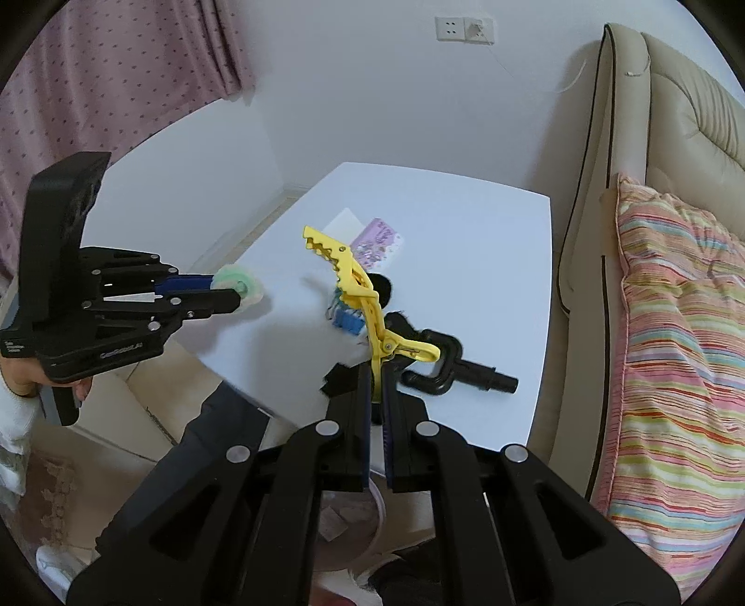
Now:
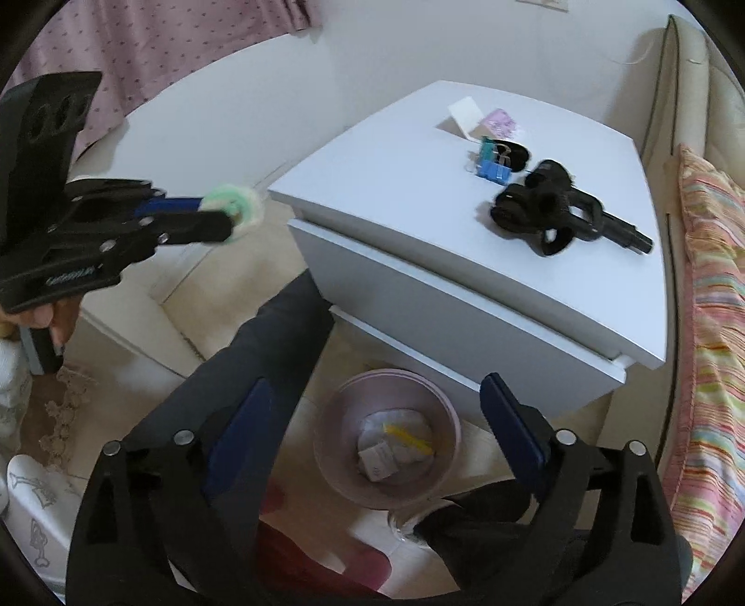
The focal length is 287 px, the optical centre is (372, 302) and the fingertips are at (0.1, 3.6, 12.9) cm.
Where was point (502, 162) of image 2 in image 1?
[354, 309]
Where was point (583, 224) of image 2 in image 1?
[427, 382]
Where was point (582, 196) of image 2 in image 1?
[438, 336]
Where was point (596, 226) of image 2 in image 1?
[444, 379]
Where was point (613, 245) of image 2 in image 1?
[471, 390]
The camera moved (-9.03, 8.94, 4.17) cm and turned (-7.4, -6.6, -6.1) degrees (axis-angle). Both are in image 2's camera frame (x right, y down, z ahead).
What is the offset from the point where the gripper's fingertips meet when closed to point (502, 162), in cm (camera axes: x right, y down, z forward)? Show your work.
Match in image 1: (354, 309)
Lens distortion: too large to triangulate
Estimated depth ≈ 19.7 cm
Right of the camera ≈ 10.6 cm
Down from the camera ≈ -11.4 cm
Offset = (right, down, depth) - fingertips = (10.6, -11.4, 19.7) - (0.1, 3.6, 12.9) = (10.5, -15.0, 6.8) cm
Between the fingers? no
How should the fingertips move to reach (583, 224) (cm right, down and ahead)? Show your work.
Match in image 1: (427, 382)
Lens distortion: too large to triangulate
Estimated depth ≈ 15.3 cm
Right of the camera ≈ 14.5 cm
Down from the camera ≈ -5.4 cm
Offset = (right, down, depth) - fingertips = (14.5, -5.4, 15.3) - (0.1, 3.6, 12.9) = (14.4, -9.0, 2.4) cm
Between the fingers? no
